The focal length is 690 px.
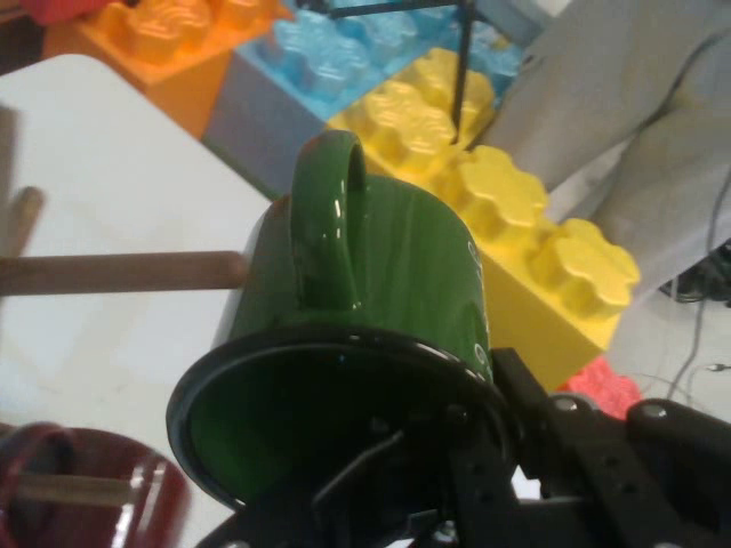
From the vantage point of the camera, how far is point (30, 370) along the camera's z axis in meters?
0.43

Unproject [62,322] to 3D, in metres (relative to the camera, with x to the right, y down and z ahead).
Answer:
(-0.199, 0.033, 0.456)

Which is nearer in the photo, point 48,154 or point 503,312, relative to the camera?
point 48,154

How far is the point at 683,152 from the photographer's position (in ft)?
2.97

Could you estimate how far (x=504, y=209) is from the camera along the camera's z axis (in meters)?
0.90

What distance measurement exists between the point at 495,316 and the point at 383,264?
81.0 cm

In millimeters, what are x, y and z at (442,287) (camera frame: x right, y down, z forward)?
(17, 3, 157)

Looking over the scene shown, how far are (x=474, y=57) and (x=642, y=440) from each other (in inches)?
43.88

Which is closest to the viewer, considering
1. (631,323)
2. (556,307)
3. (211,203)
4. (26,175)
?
(26,175)

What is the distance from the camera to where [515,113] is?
104.8 cm

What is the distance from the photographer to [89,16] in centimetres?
83.6

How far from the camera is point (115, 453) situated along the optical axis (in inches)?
11.79

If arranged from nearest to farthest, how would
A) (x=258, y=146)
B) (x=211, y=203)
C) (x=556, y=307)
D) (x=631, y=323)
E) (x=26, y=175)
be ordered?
(x=26, y=175)
(x=211, y=203)
(x=556, y=307)
(x=258, y=146)
(x=631, y=323)

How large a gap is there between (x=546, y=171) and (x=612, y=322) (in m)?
0.26

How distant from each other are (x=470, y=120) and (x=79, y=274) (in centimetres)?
96.1

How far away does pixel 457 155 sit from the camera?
3.251 ft

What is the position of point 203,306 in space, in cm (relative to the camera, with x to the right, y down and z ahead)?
(-12.0, 2.5, 51.2)

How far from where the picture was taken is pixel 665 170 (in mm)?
928

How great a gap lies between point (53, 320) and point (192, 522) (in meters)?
0.16

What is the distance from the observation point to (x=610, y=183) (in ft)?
3.41

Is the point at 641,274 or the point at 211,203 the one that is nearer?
the point at 211,203

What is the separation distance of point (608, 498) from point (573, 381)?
0.95 metres

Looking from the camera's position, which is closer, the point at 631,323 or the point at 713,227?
the point at 713,227
